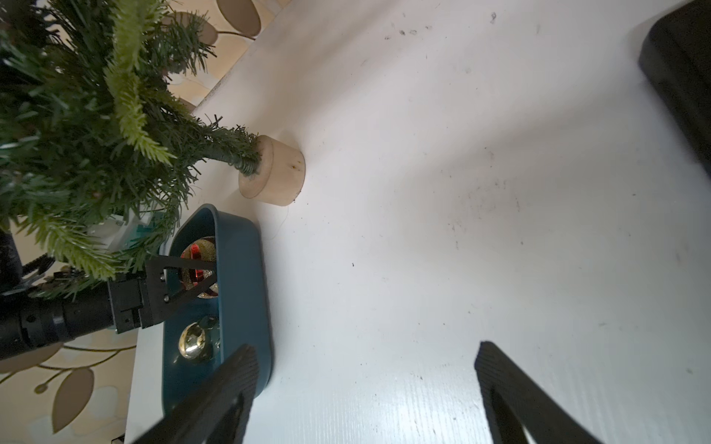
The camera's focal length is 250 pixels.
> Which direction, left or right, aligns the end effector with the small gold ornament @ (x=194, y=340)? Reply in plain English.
Left, that's it.
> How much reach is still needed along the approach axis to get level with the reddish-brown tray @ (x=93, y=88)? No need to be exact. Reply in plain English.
I don't see the reddish-brown tray anywhere in the frame.
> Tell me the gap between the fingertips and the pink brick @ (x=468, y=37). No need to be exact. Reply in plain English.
I'd need a view that shows the pink brick, and this one doesn't.
